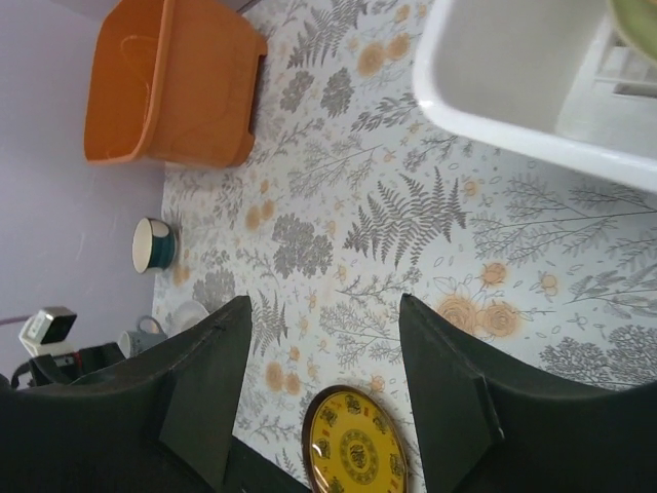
Prompt: At what distance from the camera does the spot at column 74, row 337 appear in centimetres?
Response: Roughly 82 cm from the viewpoint.

Prompt: At what distance from the camera does the spot at column 282, row 167 appear in centimetres?
Response: Roughly 58 cm from the viewpoint.

Prompt: At what distance from the camera does the spot at column 255, row 311 appear in centimetres?
Response: Roughly 60 cm from the viewpoint.

Prompt: At what distance from the camera does the spot at column 271, row 159 appear in centimetres?
Response: Roughly 60 cm from the viewpoint.

Prompt: At what distance from the camera does the spot at column 473, row 367 appear in centimetres?
Response: Roughly 8 cm from the viewpoint.

